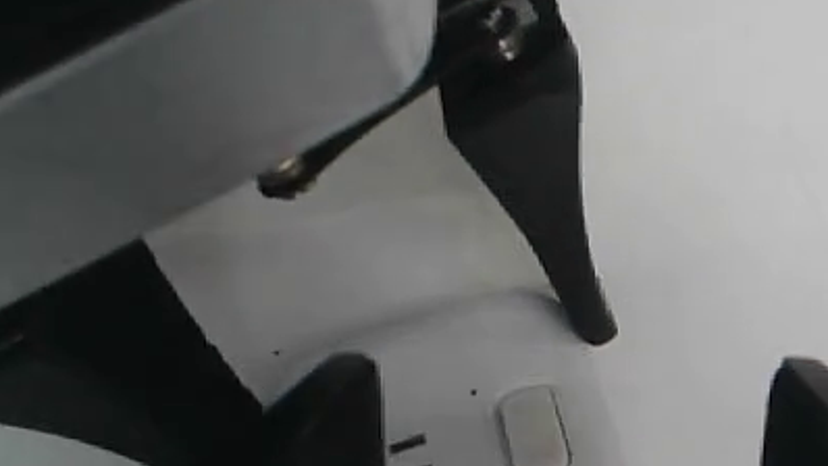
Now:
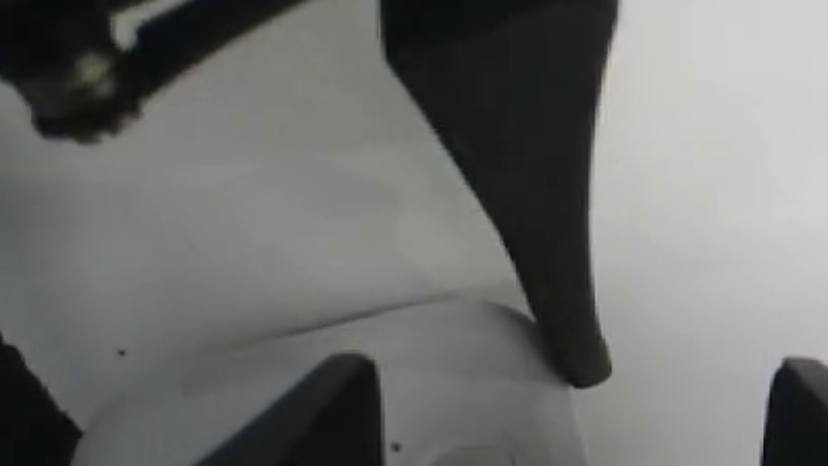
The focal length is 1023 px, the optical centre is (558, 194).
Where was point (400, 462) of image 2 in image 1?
[476, 401]
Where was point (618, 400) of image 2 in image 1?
[627, 353]
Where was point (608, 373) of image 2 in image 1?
[614, 334]
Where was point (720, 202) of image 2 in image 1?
[697, 207]
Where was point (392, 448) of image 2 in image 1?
[470, 393]
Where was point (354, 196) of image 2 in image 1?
[430, 225]
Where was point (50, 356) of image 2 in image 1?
[229, 356]
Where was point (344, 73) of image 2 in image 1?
[414, 136]
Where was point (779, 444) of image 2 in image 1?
on the gripper
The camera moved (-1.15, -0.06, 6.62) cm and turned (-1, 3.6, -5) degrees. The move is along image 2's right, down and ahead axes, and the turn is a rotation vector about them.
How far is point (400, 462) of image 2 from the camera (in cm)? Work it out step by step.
Same point in image 1: (476, 401)
Lens distortion: small
With the camera's turn undone = (476, 401) rotated by (1, -3.6, 5) degrees = (394, 373)
Shift in y = 373 - 462 = -89 px
Pixels from centre = 373 - 194 = 179 px
Depth = (focal length × move down - pixels from centre × move ahead) / shift = (1023 × (-0.06) - 179 × 6.62) / (-89) = (-61.38 - 1184.98) / (-89) = -1246.36 / (-89) = 14.0 cm
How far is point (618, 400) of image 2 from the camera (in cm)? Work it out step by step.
Same point in image 1: (627, 353)
Lens distortion: small
With the camera's turn undone = (627, 353) rotated by (1, -3.6, 5) degrees = (549, 337)
Shift in x = 549 - 618 = -69 px
Pixels from centre = 549 - 558 = -9 px
Depth = (focal length × move right - pixels from centre × move ahead) / shift = (1023 × (-1.15) - (-9) × 6.62) / (-69) = (-1176.45 - (-59.58)) / (-69) = -1116.87 / (-69) = 16.2 cm
